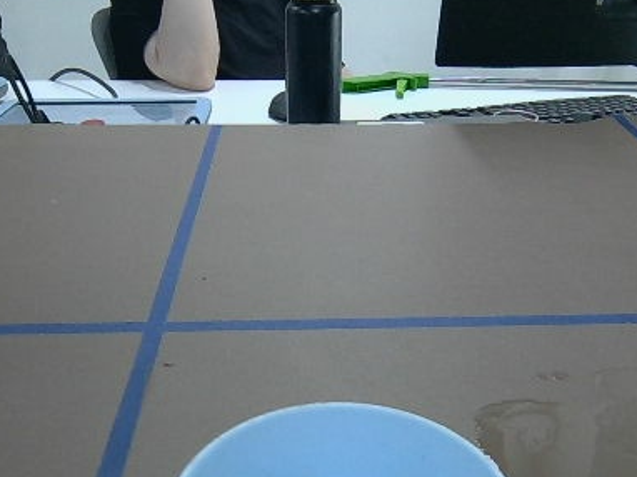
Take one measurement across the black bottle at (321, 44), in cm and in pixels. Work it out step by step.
Physical span: about 6.8 cm
Edge pixels: (285, 44), (341, 44)
Span in the image = 341 - 285 = 56 px
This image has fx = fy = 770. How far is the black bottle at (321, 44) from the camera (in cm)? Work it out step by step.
Depth = focal length * physical span / span in the image = 770 * 6.8 / 56 = 93.5 cm
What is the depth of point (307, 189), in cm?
59.4
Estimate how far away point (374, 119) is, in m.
1.166
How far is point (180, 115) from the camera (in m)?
1.046
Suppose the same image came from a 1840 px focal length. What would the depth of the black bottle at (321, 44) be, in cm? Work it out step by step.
Depth = focal length * physical span / span in the image = 1840 * 6.8 / 56 = 223.4 cm
